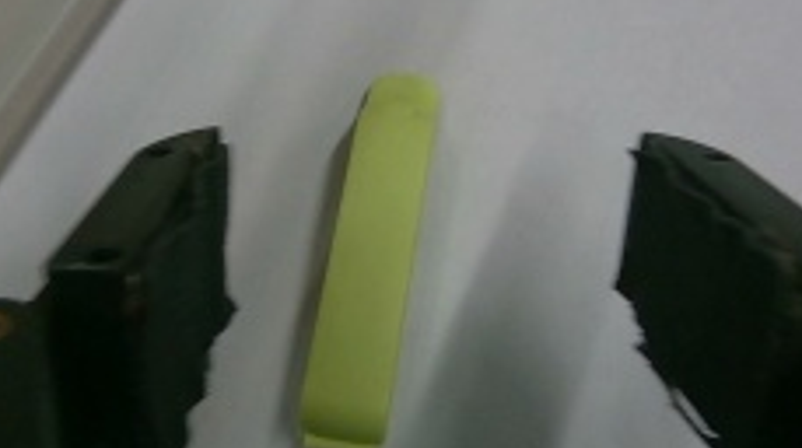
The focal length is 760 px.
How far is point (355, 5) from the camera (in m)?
0.150
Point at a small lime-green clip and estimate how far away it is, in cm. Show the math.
Position in the image: (369, 264)
Endpoints: (322, 257), (412, 272)
Apparent size = √((412 − 322)² + (272 − 257)²) = 91 px
Real size ≈ 1.4 cm
Distance = focal length × real size / apparent size = 760 × 1.4 / 91 = 11.7 cm
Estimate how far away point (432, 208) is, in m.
0.131
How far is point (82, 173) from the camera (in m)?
0.134
